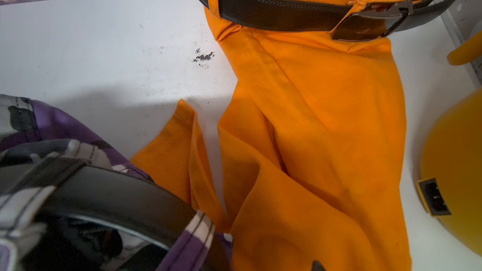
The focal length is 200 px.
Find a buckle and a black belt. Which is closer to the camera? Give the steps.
Buckle: at (367, 24), depth ≈ 22.3 cm
Black belt: at (255, 10), depth ≈ 19.6 cm
Depths: 19.6 < 22.3
Closer to the camera: black belt
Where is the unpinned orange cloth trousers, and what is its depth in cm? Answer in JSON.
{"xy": [312, 123], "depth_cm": 18.0}
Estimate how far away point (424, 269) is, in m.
0.186
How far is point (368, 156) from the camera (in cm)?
16.5
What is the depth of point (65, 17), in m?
0.306
